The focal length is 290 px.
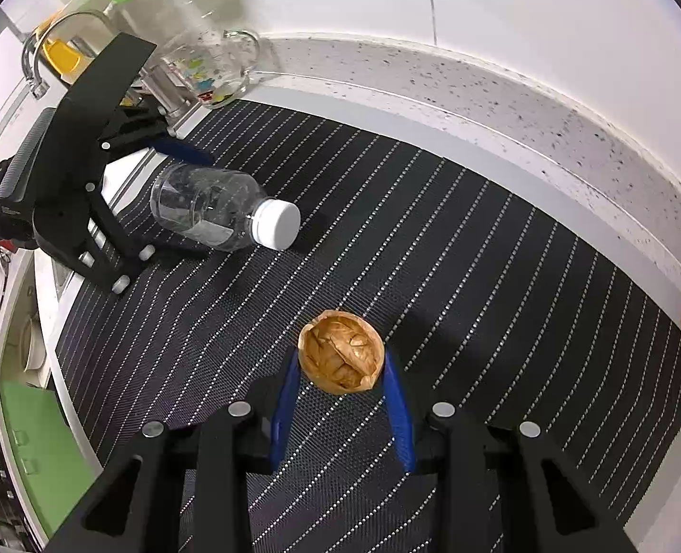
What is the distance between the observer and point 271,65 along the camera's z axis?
0.299 m

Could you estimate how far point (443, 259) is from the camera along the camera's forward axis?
0.182m

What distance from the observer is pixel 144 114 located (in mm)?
176

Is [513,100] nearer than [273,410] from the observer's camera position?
No

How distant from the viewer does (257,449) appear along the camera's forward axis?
6.7 cm

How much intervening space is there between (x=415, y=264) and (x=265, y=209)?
0.333 feet

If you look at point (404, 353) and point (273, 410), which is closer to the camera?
point (273, 410)

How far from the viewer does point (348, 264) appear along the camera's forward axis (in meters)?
0.197

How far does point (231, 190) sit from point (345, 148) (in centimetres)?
10.8

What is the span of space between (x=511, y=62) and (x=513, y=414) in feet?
0.793

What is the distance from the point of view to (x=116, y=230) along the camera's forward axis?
0.476 ft

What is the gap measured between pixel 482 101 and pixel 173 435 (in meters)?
0.279

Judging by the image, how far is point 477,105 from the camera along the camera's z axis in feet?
0.641

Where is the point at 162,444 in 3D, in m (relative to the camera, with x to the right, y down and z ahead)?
(-0.048, 0.045, 0.058)

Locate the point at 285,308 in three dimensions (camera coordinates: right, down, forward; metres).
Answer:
(-0.037, 0.022, 0.197)

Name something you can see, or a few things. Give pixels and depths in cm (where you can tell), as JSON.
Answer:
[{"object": "steel tap", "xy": [35, 53]}, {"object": "mat", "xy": [505, 270], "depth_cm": 17.0}]

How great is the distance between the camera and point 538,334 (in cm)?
15.1
